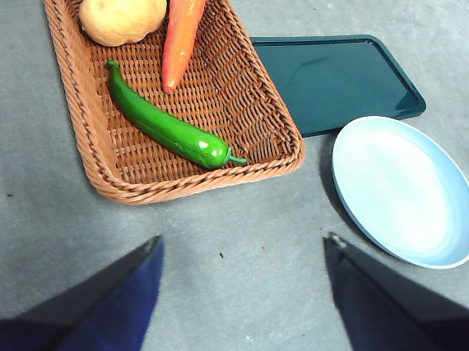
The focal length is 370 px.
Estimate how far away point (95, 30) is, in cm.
37.4
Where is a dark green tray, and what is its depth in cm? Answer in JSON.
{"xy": [329, 80], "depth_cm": 50.7}
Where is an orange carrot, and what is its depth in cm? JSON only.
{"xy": [180, 28], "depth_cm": 40.5}
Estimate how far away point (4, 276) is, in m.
0.268
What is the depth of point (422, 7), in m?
0.727
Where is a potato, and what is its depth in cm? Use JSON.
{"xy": [123, 8], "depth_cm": 37.4}
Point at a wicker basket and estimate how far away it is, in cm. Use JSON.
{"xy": [259, 105], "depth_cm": 38.4}
